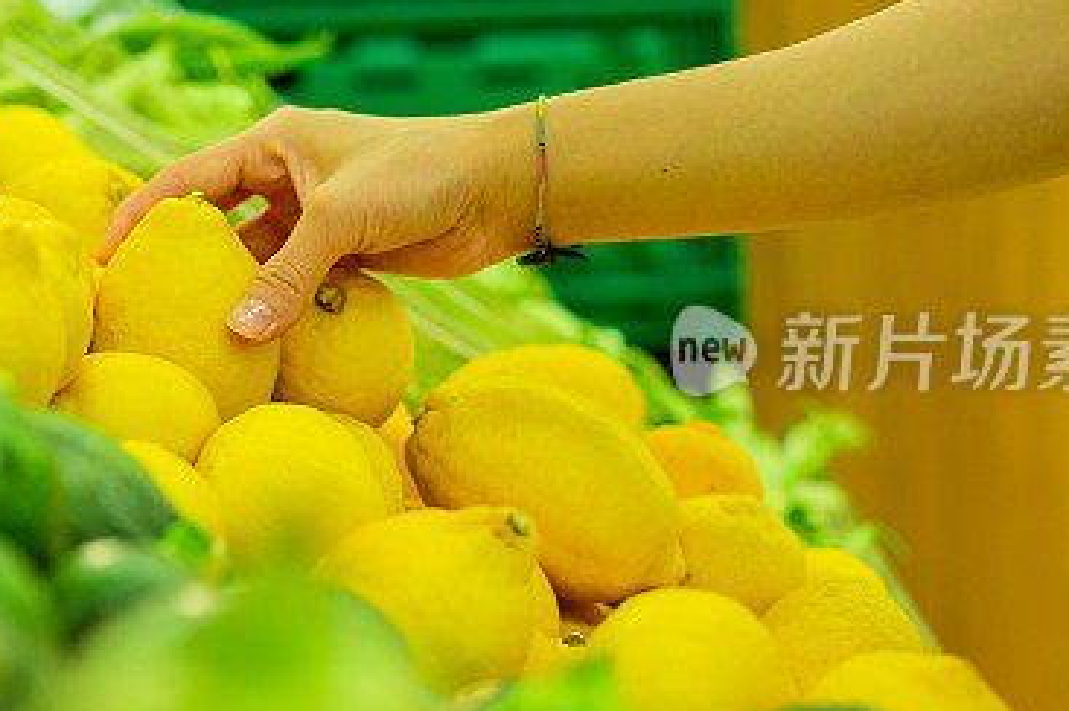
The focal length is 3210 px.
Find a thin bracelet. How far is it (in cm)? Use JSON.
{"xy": [540, 205], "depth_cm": 102.2}
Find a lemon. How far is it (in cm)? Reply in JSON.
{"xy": [554, 482], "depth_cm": 93.3}
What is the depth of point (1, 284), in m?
0.882
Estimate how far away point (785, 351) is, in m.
2.005
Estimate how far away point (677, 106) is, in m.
1.001
